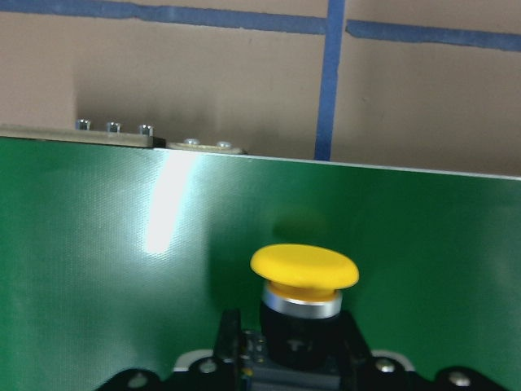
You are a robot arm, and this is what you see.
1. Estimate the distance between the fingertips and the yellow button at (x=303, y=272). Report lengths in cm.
4.0
